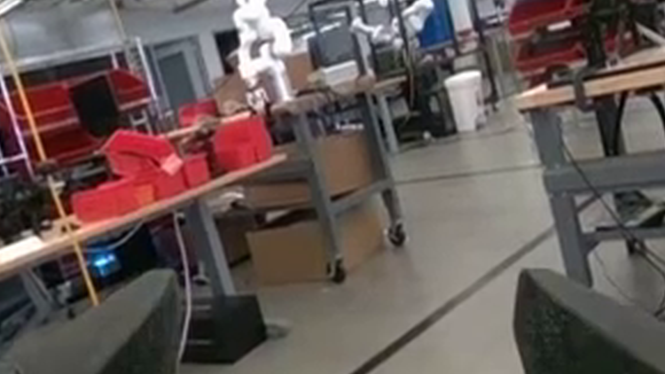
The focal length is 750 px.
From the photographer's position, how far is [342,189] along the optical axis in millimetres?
3571

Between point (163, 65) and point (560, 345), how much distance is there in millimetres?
4825

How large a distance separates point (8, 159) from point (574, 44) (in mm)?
2874

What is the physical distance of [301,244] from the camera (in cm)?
356.3

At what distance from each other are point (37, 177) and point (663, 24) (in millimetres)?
2397

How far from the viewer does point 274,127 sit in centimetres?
343.0

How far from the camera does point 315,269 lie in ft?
11.734

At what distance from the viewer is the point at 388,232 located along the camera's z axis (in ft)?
12.769

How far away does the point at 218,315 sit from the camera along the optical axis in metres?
2.979

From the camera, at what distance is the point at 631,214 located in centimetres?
290.7

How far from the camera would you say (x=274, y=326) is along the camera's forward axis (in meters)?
3.162

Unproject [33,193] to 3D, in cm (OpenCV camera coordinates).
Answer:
(-109.3, 2.5, 261.2)

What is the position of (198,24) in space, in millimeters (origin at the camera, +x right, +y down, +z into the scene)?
(-893, -1074, 4797)

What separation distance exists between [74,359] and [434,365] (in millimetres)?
2548

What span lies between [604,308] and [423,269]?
3.427 m

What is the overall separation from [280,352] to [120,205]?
855 millimetres

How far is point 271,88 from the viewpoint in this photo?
11.296ft

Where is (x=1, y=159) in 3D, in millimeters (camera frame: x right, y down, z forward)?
(-1787, -148, 3838)
